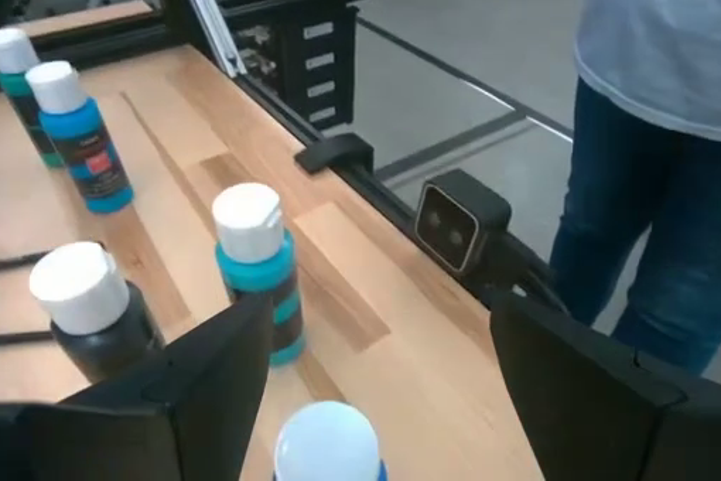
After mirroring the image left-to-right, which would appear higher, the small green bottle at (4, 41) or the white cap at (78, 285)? The small green bottle
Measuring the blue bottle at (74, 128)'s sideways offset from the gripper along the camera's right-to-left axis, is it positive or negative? Positive
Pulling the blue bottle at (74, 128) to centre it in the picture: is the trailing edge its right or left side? Left
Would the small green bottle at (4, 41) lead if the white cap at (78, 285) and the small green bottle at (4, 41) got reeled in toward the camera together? No
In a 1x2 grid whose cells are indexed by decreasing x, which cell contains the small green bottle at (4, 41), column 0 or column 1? Column 1
